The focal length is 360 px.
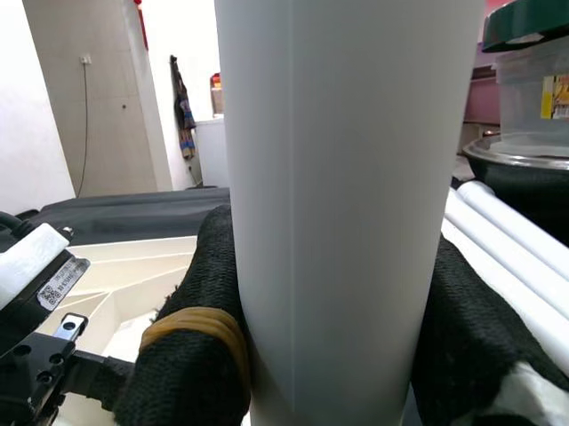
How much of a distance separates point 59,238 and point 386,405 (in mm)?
122

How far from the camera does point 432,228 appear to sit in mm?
58

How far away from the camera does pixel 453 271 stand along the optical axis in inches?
2.60

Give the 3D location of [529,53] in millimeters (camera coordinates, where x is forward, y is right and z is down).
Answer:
(447, 304, -194)

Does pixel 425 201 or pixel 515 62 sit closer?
pixel 425 201

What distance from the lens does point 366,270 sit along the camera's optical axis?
2.10 inches

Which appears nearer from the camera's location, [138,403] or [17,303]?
[138,403]

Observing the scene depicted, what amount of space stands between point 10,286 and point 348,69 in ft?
0.382

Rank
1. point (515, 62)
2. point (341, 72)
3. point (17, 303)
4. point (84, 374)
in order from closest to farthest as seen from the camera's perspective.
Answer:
point (341, 72) → point (17, 303) → point (84, 374) → point (515, 62)

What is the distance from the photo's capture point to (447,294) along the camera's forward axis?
6.2 centimetres

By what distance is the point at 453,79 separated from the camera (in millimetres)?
55

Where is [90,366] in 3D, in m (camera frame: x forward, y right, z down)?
(0.170, -0.093, 0.075)

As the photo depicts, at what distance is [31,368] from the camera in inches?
5.71

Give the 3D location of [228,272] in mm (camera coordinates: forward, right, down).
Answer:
(65, -10, 12)

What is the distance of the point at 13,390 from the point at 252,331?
0.437 feet

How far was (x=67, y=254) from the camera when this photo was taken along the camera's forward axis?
0.130 meters

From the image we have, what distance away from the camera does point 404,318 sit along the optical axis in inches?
2.28

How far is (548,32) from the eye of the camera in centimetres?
38.1

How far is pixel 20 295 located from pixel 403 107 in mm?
120

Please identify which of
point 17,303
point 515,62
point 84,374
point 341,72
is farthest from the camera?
point 515,62

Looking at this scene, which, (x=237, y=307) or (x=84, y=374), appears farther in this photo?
(x=84, y=374)

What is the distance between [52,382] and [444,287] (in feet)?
0.531

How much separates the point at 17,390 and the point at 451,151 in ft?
0.561
